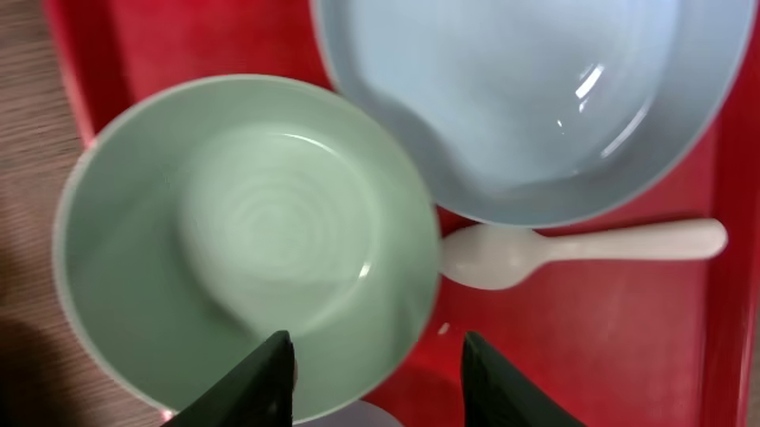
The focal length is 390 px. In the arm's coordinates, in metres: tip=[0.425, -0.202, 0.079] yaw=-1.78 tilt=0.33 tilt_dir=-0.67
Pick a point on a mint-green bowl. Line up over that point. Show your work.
Mint-green bowl: pixel (246, 227)
Where the gripper would land: (351, 258)
Error right in the picture ≈ -0.045 m
Error up in the picture ≈ 0.016 m
Picture right, in the arm's axes = (cos(yaw), sin(yaw)) = (cos(-1.78), sin(-1.78)) = (-0.208, -0.978)
Picture up, in the arm's axes = (-sin(yaw), cos(yaw)) = (0.978, -0.208)
Move = error right × picture right + error up × picture up = -0.045 × (-0.208, -0.978) + 0.016 × (0.978, -0.208) = (0.025, 0.041) m
Target = tip + move = (0.425, -0.202) + (0.025, 0.041) = (0.450, -0.161) m
Distance to move = √(0.025² + 0.041²) = 0.048 m
Already lined up (within 0.02 m)? 0.048 ≥ 0.02, so no
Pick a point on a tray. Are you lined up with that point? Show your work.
Tray: pixel (624, 332)
Where the gripper would land: (351, 258)
Error right in the picture ≈ 0.152 m
Error up in the picture ≈ -0.050 m
Picture right, in the arm's axes = (cos(yaw), sin(yaw)) = (cos(-1.78), sin(-1.78)) = (-0.208, -0.978)
Picture up, in the arm's axes = (-sin(yaw), cos(yaw)) = (0.978, -0.208)
Move = error right × picture right + error up × picture up = 0.152 × (-0.208, -0.978) + (-0.050) × (0.978, -0.208) = (-0.081, -0.138) m
Target = tip + move = (0.425, -0.202) + (-0.081, -0.138) = (0.344, -0.340) m
Distance to move = √((-0.081)² + (-0.138)²) = 0.160 m
Lined up (within 0.02 m)? 0.160 ≥ 0.02, so no
